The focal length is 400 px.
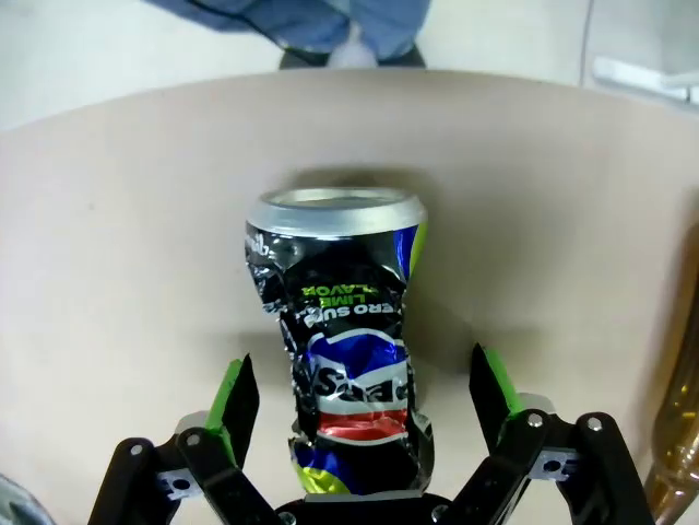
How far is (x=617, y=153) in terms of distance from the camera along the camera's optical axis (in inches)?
4.47

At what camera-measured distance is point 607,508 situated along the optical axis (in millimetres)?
65

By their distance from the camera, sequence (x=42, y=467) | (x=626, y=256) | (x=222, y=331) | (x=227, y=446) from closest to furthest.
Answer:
(x=227, y=446), (x=626, y=256), (x=222, y=331), (x=42, y=467)

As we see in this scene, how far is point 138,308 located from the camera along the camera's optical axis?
0.155m

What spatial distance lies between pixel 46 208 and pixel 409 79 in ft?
0.557

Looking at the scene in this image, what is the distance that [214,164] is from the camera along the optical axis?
0.133 m

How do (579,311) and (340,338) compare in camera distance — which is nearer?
(340,338)

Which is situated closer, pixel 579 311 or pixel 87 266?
pixel 579 311

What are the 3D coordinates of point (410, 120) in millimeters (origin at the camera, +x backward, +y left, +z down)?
(-122, -19, -48)

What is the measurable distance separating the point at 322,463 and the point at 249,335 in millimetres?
61

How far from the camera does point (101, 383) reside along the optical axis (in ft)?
0.568

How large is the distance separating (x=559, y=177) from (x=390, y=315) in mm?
75

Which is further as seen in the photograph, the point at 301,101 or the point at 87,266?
the point at 87,266

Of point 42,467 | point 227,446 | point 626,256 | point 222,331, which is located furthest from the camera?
point 42,467

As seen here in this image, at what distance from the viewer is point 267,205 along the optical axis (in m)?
0.112

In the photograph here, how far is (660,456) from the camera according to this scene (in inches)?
5.06

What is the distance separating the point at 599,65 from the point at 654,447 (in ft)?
0.551

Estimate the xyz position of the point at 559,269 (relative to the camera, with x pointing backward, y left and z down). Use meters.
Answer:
(-0.128, -0.074, 0.000)

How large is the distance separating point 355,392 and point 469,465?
8.8cm

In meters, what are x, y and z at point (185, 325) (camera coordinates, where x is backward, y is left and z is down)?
(-0.154, 0.068, 0.023)

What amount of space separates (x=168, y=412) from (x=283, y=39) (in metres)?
0.169

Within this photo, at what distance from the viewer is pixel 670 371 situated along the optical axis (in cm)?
13.7

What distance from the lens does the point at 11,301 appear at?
0.558 feet
